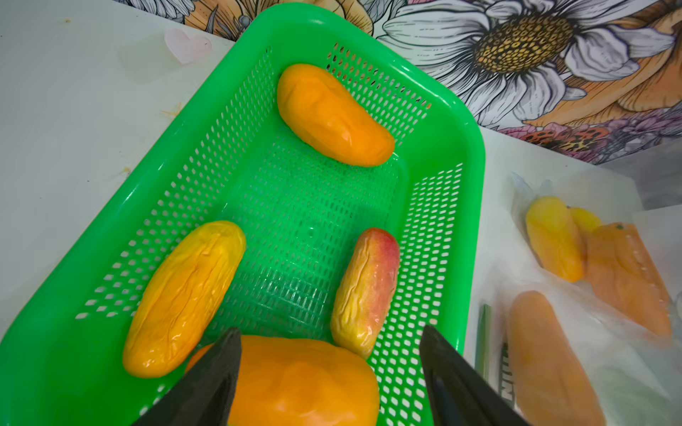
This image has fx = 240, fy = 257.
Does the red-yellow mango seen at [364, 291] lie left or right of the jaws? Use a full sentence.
Relative to the end effector, the red-yellow mango seen at [364, 291] falls on the right.
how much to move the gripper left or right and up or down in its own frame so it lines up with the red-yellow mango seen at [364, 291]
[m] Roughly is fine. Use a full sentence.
It's 0.03 m right and 0.08 m down in the gripper's frame.
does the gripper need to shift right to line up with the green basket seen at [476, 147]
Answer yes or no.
Yes.
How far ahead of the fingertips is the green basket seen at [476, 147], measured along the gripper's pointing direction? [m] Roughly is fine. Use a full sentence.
The along-axis distance from the fingertips to the green basket seen at [476, 147] works out to 0.20 m.
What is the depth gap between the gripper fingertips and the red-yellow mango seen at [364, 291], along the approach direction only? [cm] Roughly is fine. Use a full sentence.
Along the tool axis, the red-yellow mango seen at [364, 291] sits beyond the tool tip by 11 cm.
